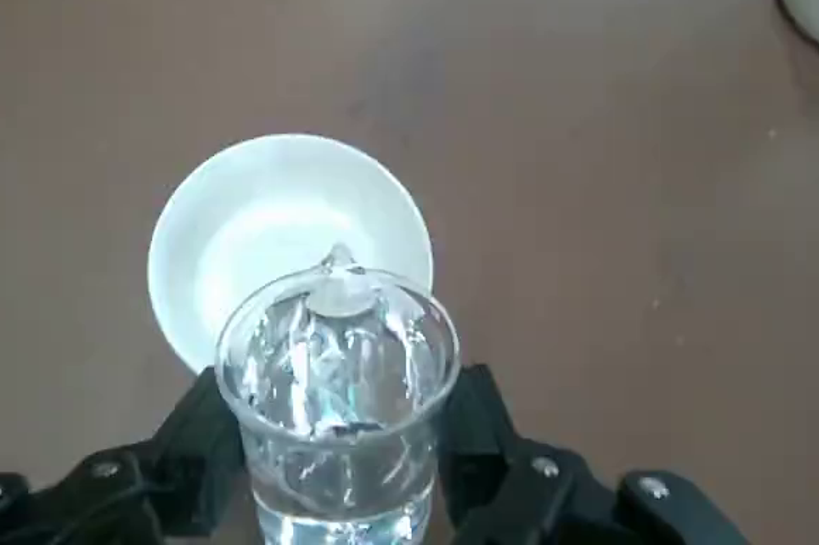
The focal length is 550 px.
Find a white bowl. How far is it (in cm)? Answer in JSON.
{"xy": [262, 210], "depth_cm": 26.2}
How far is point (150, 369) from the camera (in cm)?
24.6
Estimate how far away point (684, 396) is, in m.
0.288
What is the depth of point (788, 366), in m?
0.306
